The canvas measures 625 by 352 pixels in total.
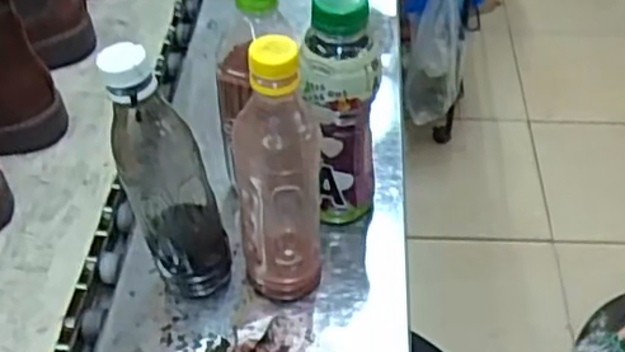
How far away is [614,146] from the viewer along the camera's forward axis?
179.9cm

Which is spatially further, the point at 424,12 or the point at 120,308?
the point at 424,12

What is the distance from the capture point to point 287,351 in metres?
0.545

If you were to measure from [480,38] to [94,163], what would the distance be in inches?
41.53

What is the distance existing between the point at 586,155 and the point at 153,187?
148.9cm

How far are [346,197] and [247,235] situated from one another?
106mm

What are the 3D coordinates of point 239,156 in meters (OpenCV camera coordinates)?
(-0.048, -0.013, 0.513)

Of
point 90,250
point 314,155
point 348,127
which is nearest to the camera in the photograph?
point 314,155

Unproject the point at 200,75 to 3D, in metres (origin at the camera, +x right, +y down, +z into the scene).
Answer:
(-0.115, -0.104, 0.797)

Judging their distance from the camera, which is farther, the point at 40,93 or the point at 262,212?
the point at 40,93

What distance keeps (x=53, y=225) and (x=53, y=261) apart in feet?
0.145

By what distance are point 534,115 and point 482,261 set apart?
47.9 cm

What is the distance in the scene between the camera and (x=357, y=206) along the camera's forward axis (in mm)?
636

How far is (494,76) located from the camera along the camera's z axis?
1681mm

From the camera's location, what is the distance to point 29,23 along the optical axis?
31.98 inches

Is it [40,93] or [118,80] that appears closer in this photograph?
[118,80]

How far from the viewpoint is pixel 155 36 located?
91.2cm

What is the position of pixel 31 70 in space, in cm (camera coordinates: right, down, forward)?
(-25.9, -9.7, 72.5)

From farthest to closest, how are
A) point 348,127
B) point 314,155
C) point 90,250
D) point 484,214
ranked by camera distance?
point 484,214 > point 90,250 > point 348,127 > point 314,155

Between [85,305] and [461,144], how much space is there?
1257 millimetres

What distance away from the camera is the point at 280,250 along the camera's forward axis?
1.805ft

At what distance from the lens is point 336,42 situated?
0.533m

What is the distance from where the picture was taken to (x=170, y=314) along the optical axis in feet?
1.907
